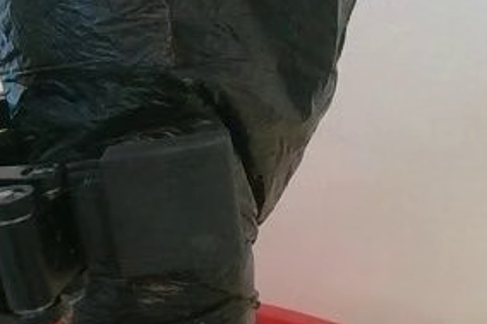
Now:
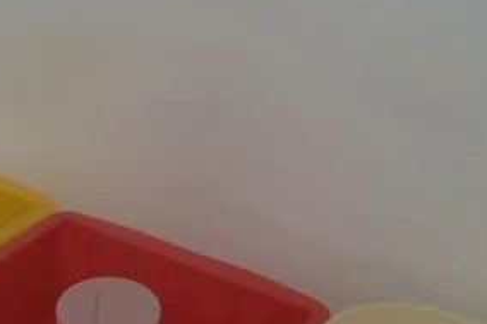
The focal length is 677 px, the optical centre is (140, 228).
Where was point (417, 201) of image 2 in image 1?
[431, 239]
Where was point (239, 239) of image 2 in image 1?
[269, 290]
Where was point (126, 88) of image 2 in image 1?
hidden
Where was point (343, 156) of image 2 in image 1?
[361, 205]
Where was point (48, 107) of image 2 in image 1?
hidden
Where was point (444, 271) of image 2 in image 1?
[462, 301]
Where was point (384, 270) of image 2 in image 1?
[407, 305]
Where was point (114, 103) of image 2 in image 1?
hidden
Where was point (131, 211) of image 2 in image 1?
hidden
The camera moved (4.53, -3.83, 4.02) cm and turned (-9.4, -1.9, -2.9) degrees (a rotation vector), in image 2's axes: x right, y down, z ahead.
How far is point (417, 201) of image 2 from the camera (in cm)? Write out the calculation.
In image 1: (431, 239)
Lens distortion: small
With the camera's turn undone = (431, 239) rotated by (9.4, 1.9, 2.9) degrees = (463, 142)
Disparity in y = 142 - 201 = -59 px
Pixels from centre = 142 - 228 = -86 px
Depth = (focal length * move down - pixels from centre * move ahead) / disparity = (677 * (-3.83) - (-86) * 4.02) / (-59) = (-2592.91 - (-345.72)) / (-59) = -2247.19 / (-59) = 38.1 cm
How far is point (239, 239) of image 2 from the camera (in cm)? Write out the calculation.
In image 1: (269, 290)
Lens distortion: small
With the camera's turn undone = (269, 290) rotated by (9.4, 1.9, 2.9) degrees = (292, 186)
Disparity in x = 292 - 239 = 53 px
Pixels from centre = 292 - 140 = 152 px
Depth = (focal length * move right - pixels from centre * move ahead) / disparity = (677 * 4.53 - 152 * 4.02) / 53 = (3066.81 - 611.04) / 53 = 2455.77 / 53 = 46.3 cm
